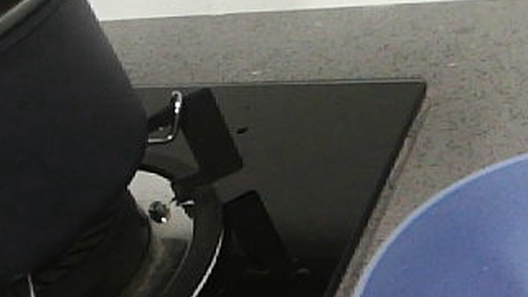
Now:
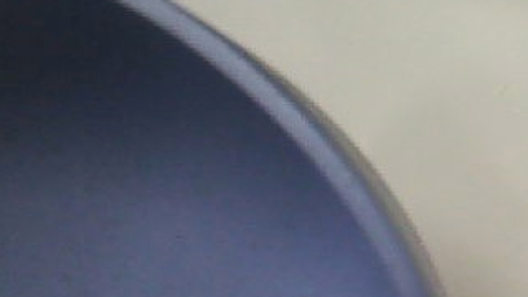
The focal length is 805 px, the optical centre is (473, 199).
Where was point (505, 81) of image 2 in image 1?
out of view
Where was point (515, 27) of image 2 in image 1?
out of view
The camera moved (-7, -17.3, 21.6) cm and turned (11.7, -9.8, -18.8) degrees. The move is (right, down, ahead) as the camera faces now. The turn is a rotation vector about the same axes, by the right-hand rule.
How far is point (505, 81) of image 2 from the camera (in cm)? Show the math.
Match in image 1: out of view, so can't triangulate
Depth by eye ≈ 34.3 cm
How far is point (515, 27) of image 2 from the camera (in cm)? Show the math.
Match in image 1: out of view, so can't triangulate
Depth by eye ≈ 33.0 cm
